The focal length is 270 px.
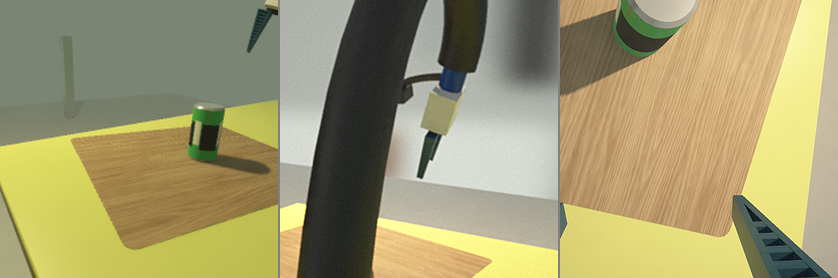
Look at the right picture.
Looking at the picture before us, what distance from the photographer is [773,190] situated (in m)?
0.433

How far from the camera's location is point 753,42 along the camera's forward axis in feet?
1.311

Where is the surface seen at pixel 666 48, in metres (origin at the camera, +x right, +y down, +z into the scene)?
(-0.043, -0.118, 0.352)

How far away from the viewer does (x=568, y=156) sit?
0.316m

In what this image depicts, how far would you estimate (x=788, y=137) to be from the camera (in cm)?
43.6

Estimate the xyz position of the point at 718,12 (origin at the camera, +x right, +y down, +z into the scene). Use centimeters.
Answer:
(2.6, -17.2, 37.6)

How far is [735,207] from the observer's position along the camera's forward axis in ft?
0.415

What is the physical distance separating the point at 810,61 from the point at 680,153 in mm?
252

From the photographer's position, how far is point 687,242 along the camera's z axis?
385 millimetres

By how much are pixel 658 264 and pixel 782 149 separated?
24.9 cm

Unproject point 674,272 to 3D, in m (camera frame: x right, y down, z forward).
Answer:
(-0.035, 0.186, 0.381)

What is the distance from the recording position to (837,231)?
64.25 inches

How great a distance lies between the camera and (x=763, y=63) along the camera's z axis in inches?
16.07

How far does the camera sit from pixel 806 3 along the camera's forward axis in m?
0.430
